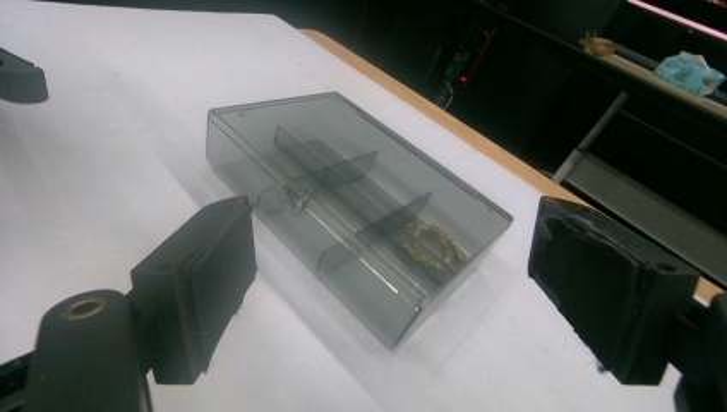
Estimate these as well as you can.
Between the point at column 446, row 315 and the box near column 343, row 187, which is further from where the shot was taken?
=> The box near column 343, row 187.
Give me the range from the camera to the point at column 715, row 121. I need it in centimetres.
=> 86.1 cm.
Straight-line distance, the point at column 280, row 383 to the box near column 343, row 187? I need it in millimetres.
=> 161 mm.
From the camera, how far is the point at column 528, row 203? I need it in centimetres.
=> 38.3 cm.
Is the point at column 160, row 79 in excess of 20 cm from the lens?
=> Yes.
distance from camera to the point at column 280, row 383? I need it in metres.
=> 0.173 m.
